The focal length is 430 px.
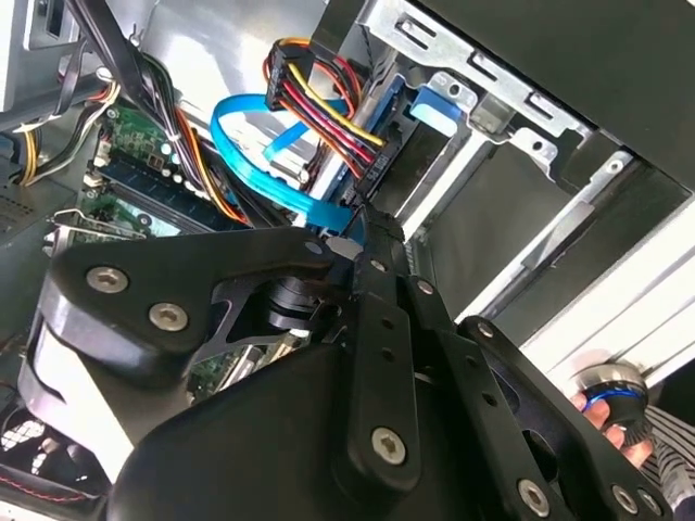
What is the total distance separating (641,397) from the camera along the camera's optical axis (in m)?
0.39

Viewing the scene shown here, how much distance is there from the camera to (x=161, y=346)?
0.07 meters

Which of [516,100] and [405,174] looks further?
[405,174]

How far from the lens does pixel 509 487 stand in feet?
0.22

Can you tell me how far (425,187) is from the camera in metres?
0.17

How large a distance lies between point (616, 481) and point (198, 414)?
0.270 feet

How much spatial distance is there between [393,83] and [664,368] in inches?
16.35

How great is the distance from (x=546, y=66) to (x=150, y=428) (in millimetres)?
132

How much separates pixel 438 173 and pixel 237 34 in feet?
0.65

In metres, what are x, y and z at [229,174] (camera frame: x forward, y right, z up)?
(0.268, -0.073, 0.052)

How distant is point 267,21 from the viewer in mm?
278

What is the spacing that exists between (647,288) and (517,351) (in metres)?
0.32

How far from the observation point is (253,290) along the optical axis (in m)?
0.10

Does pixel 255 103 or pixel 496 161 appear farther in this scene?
pixel 496 161

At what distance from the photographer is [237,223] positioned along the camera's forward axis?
0.32 metres

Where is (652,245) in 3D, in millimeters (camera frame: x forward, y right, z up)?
(339, 244, 9)

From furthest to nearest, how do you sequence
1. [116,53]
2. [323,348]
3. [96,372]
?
[116,53] → [323,348] → [96,372]

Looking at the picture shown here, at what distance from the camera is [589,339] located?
394mm

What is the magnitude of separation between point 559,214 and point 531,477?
106mm

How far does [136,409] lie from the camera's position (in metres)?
0.07

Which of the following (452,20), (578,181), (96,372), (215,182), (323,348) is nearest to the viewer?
(96,372)

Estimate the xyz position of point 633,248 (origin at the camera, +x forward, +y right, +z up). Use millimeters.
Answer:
(150, 102, 3)

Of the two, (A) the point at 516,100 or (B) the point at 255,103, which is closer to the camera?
(A) the point at 516,100
